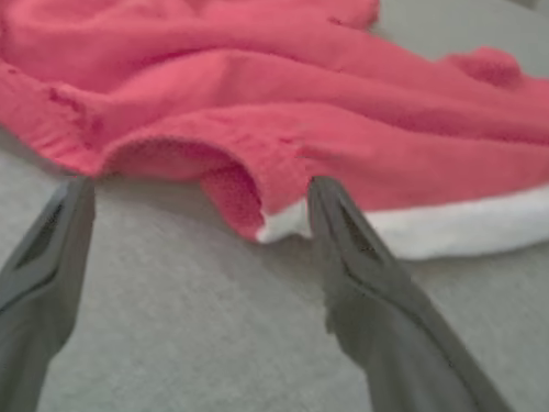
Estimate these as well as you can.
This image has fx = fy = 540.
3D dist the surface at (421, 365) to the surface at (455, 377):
0.4 centimetres
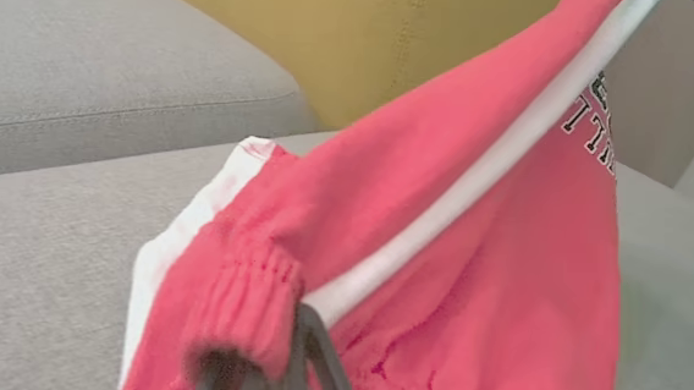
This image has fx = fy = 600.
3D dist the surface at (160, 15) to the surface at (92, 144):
23.4 centimetres
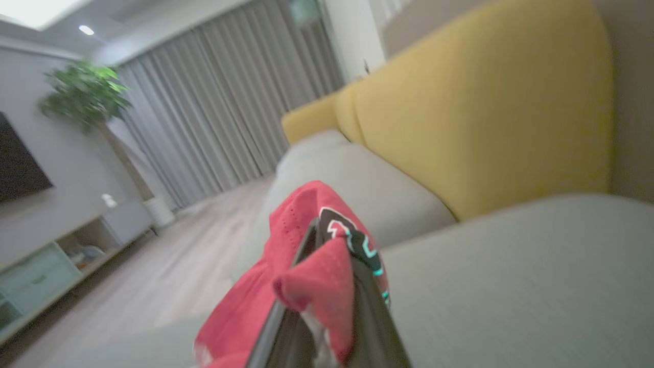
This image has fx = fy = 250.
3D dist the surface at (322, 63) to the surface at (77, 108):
276.9 centimetres
